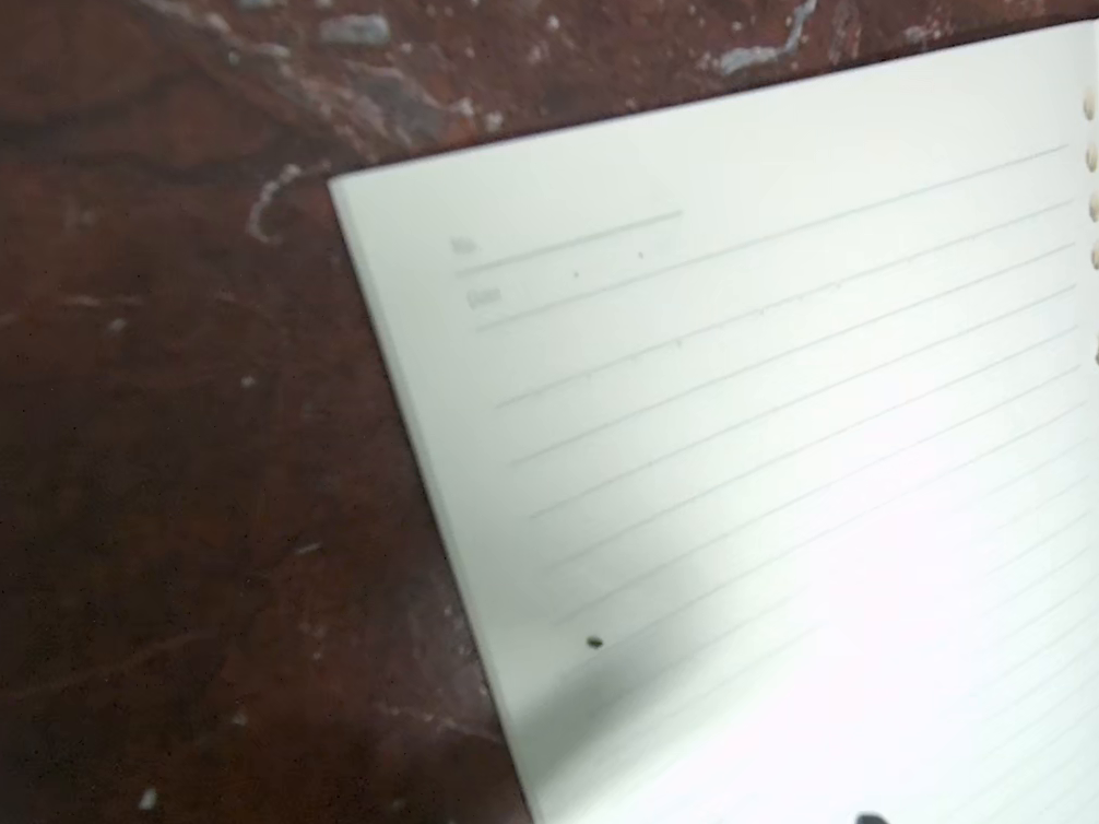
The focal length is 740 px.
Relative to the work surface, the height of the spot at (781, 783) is 0.0 cm.
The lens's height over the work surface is 10.1 cm.
